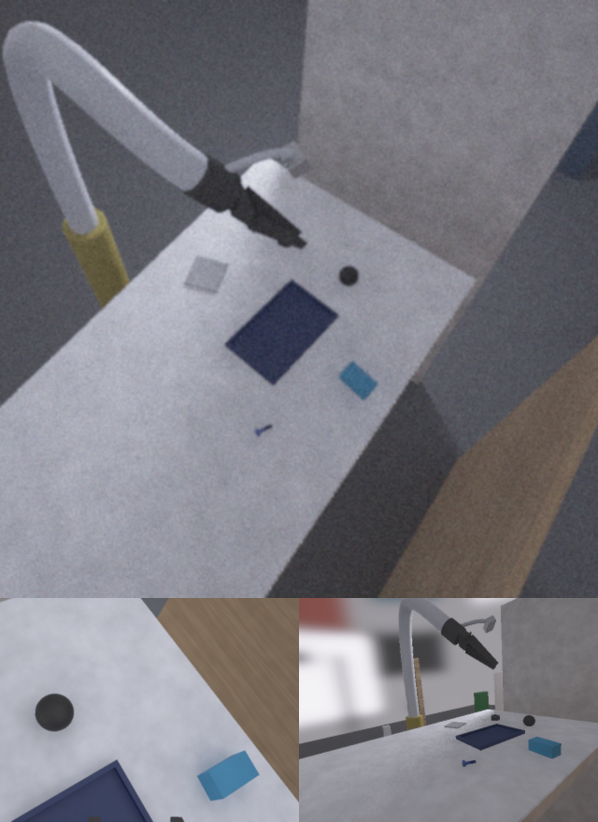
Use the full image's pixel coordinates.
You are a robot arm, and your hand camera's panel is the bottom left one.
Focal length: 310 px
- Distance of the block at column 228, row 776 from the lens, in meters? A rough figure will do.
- About 0.39 meters
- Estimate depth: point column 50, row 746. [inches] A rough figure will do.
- About 14 inches
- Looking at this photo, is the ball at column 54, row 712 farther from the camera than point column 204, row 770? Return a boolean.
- False
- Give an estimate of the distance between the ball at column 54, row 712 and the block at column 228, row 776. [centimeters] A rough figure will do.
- About 22 centimeters
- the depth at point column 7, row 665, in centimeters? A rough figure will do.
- About 37 centimeters
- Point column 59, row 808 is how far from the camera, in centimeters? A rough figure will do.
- About 33 centimeters
